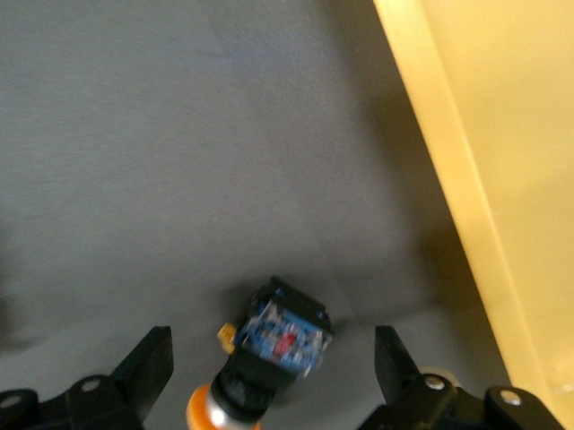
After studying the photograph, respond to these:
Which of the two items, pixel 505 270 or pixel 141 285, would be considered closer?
pixel 505 270

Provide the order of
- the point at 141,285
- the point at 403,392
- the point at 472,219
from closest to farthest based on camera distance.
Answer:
the point at 403,392, the point at 472,219, the point at 141,285

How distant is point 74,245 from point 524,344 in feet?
0.708

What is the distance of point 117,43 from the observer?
14.8 cm

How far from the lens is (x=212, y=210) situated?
0.166 meters

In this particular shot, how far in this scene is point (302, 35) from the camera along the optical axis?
5.88 inches

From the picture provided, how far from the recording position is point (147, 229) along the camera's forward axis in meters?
0.167

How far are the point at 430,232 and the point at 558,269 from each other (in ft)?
0.237

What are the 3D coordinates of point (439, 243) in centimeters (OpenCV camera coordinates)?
(7.5, 1.3, 17.3)

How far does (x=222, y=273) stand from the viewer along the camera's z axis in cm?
17.4

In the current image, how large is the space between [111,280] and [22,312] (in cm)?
4.9

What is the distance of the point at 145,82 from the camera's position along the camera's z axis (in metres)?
0.152

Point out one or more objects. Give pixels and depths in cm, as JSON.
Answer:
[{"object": "yellow button", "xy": [228, 338], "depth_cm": 16.9}, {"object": "yellow tray", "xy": [502, 135], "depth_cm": 16.0}]

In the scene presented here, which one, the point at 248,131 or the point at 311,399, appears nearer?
the point at 248,131

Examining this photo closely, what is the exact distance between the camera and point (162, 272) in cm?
17.3

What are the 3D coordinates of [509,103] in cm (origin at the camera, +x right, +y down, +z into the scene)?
(10.1, -5.2, 15.7)

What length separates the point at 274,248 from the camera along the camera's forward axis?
172mm

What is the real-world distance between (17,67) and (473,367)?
0.268 m
